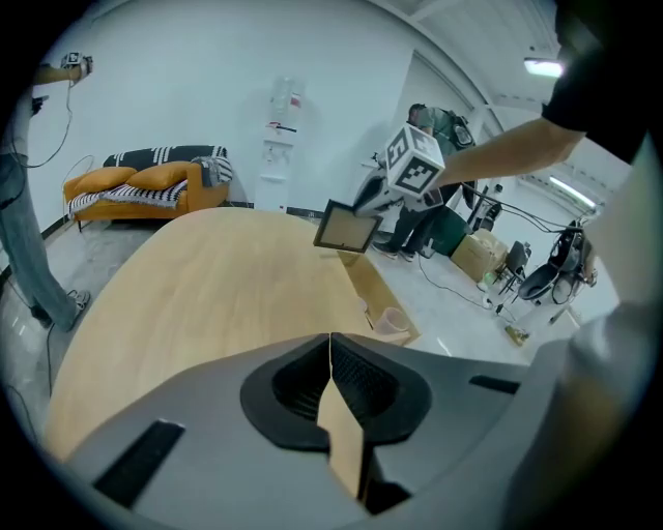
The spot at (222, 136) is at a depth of 105.1 cm.
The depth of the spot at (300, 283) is 30.1 cm.
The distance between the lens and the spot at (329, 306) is 27.1 cm.
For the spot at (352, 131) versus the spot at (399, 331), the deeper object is the spot at (352, 131).
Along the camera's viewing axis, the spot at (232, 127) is 103.9 cm out.
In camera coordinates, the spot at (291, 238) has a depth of 43.0 cm.
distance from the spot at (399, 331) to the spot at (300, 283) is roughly 24.5 cm
